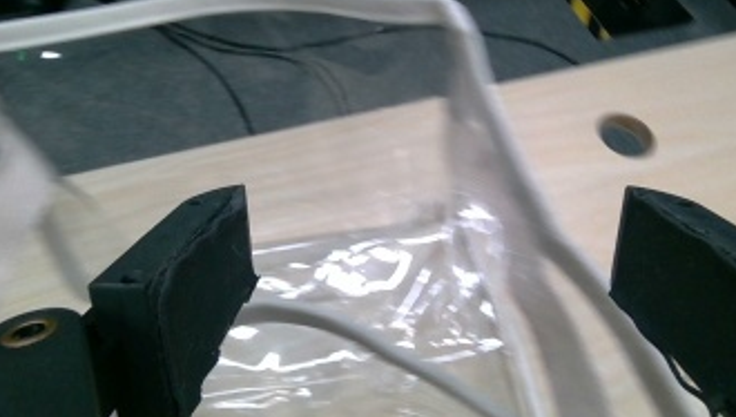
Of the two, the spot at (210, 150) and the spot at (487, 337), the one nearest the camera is the spot at (487, 337).
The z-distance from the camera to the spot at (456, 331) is 31.9 centimeters.
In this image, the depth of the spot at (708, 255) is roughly 7.3 centimeters.
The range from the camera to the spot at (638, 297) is 8.9 centimeters.
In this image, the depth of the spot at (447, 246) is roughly 35.0 centimeters.
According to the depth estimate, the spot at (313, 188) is 37.3 centimeters from the camera.
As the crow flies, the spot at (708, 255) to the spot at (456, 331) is 25.7 centimeters.
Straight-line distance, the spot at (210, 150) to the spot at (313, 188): 9.1 centimeters.
